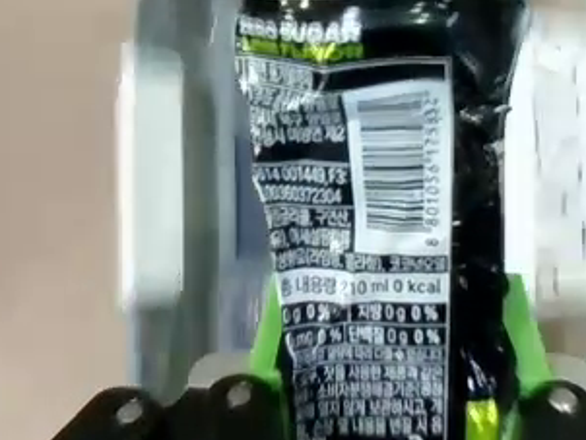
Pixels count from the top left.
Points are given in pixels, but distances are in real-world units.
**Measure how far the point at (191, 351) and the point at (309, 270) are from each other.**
Roughly 13.6 inches.

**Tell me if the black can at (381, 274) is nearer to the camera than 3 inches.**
No.

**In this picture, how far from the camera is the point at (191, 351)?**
Roughly 17.7 inches.

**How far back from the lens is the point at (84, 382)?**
Roughly 20.9 inches.

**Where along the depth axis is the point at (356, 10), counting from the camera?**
Roughly 4.1 inches.

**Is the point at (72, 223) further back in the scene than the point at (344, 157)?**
Yes.

